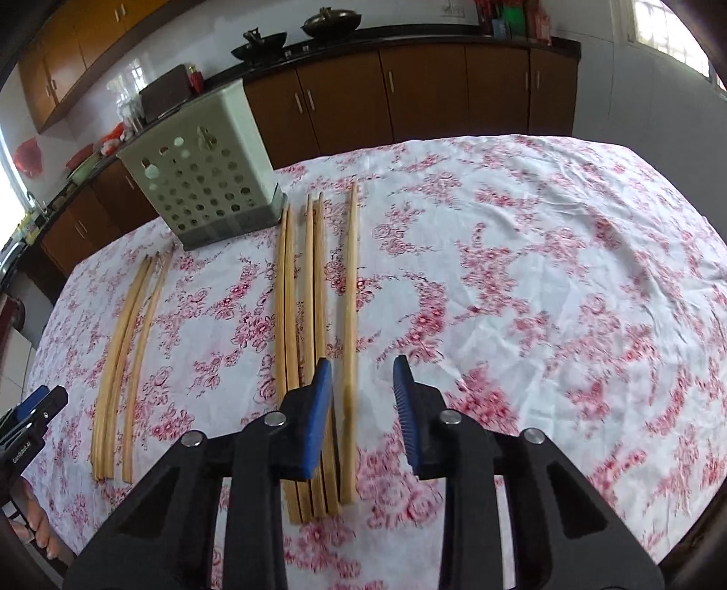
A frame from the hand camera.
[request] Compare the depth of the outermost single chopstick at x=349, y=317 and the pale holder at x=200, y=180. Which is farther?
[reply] The pale holder
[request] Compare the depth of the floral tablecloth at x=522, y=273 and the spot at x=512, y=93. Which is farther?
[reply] The spot at x=512, y=93
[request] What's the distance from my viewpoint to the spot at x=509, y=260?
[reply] 0.187 meters
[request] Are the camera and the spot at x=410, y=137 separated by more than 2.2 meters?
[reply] No
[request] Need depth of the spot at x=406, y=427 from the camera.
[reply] 0.087 meters
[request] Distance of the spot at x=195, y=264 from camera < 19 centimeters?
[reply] No
